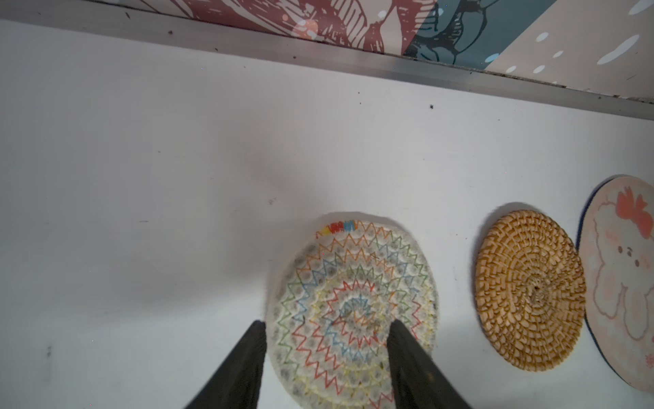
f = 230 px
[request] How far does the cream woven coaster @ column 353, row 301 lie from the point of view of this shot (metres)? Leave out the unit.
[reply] 0.133
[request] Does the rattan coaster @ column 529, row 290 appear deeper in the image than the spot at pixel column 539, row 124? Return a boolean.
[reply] false
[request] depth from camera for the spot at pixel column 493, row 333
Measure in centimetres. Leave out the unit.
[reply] 15.6
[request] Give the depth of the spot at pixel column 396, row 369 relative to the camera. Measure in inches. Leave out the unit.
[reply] 3.4
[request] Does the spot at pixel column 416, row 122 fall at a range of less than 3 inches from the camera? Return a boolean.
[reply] false
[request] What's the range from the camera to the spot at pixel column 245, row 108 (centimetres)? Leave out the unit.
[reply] 13.5
